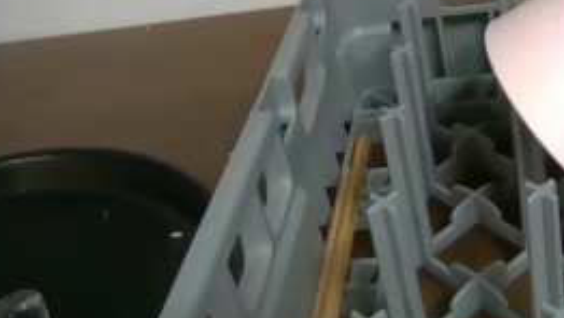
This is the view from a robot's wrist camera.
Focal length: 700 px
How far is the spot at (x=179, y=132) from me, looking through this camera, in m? 0.505 meters
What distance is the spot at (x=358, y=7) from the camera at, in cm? 41.8 centimeters
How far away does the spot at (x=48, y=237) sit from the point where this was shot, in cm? 43.2 centimeters
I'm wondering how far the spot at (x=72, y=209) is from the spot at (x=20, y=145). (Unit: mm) 124 millimeters
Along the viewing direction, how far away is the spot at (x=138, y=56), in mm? 628 millimeters
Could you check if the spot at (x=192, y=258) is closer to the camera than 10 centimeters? No
